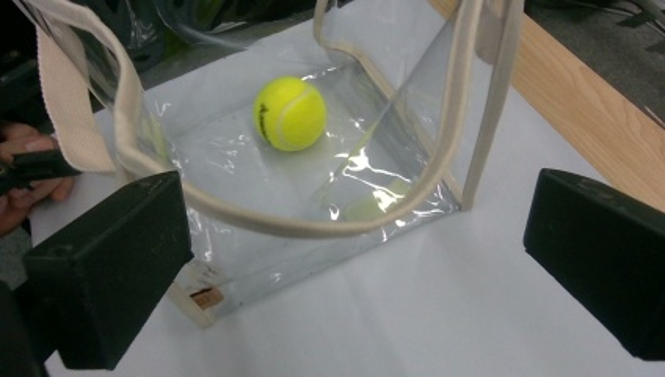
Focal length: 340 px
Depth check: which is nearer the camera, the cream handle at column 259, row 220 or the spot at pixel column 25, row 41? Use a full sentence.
Of the spot at pixel column 25, row 41 and the cream handle at column 259, row 220, the one nearer the lens is the cream handle at column 259, row 220.
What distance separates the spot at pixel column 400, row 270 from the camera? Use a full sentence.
The spot at pixel column 400, row 270 has a depth from the camera of 284mm.
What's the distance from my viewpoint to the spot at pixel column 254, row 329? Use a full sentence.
The camera is separated from the spot at pixel column 254, row 329 by 277mm.
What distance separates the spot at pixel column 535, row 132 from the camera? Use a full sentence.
As far as I can tell, the spot at pixel column 535, row 132 is 324mm from the camera.
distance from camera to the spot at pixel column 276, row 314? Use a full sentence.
The camera is separated from the spot at pixel column 276, row 314 by 280mm.
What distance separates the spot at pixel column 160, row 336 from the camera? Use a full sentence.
From the lens, the spot at pixel column 160, row 336 is about 283mm away.
